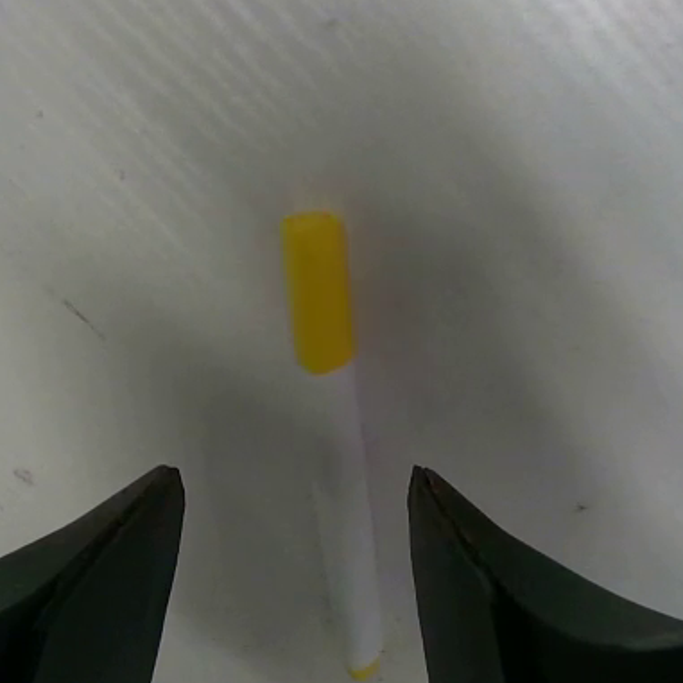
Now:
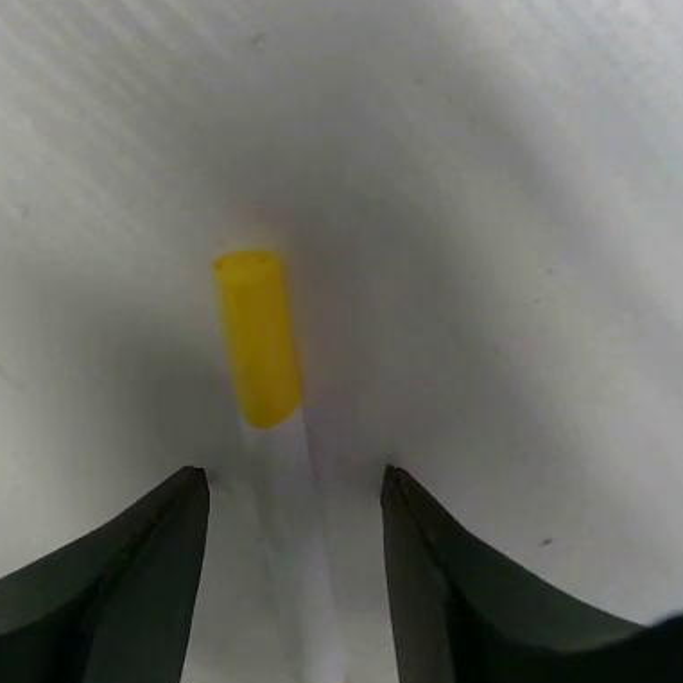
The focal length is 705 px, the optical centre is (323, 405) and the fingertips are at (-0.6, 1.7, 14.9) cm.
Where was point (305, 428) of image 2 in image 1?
[355, 389]
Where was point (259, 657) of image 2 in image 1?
[301, 620]
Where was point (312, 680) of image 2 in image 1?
[353, 642]
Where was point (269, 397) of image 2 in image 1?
[325, 345]
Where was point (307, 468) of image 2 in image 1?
[356, 426]
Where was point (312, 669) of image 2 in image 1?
[354, 631]
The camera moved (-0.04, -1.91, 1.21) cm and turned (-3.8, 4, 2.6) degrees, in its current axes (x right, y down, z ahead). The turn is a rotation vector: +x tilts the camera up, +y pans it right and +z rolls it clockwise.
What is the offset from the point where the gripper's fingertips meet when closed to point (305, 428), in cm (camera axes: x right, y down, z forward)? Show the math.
Same point in image 1: (355, 389)
Lens distortion: small
With the camera's turn undone = (355, 389) rotated by (3.8, -4, -2.6) degrees = (304, 342)
Parallax in y = 342 - 428 = -86 px
Pixels from centre = 342 - 405 = -63 px
Depth = (focal length * move down - pixels from centre * move ahead) / parallax = (705 * (-1.91) - (-63) * 1.21) / (-86) = (-1346.55 - (-76.23)) / (-86) = -1270.32 / (-86) = 14.8 cm
Right of the camera = (x - centre x) * depth / focal length = (305 - 323) * 14.8 / 705 = -0.4 cm
Down from the camera = (y - centre y) * depth / focal length = (428 - 405) * 14.8 / 705 = 0.5 cm
From the fingertips = (right, down, depth) - fingertips = (-0.4, 0.5, 14.8) - (-0.6, 1.7, 14.9) = (0.2, -1.2, -0.1) cm
Between the fingers? maybe
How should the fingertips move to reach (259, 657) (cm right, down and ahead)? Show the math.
Same point in image 1: (301, 620)
Lens distortion: small
With the camera's turn undone = (301, 620) rotated by (3.8, -4, -2.6) degrees = (261, 572)
Parallax in y = 572 - 657 = -85 px
Pixels from centre = 572 - 405 = 167 px
Depth = (focal length * move down - pixels from centre * move ahead) / parallax = (705 * (-1.91) - 167 * 1.21) / (-85) = (-1346.55 - 202.07) / (-85) = -1548.62 / (-85) = 18.2 cm
Right of the camera = (x - centre x) * depth / focal length = (259 - 323) * 18.2 / 705 = -1.7 cm
Down from the camera = (y - centre y) * depth / focal length = (657 - 405) * 18.2 / 705 = 6.5 cm
From the fingertips = (right, down, depth) - fingertips = (-1.7, 6.5, 18.2) - (-0.6, 1.7, 14.9) = (-1.1, 4.8, 3.3) cm
Between the fingers? no
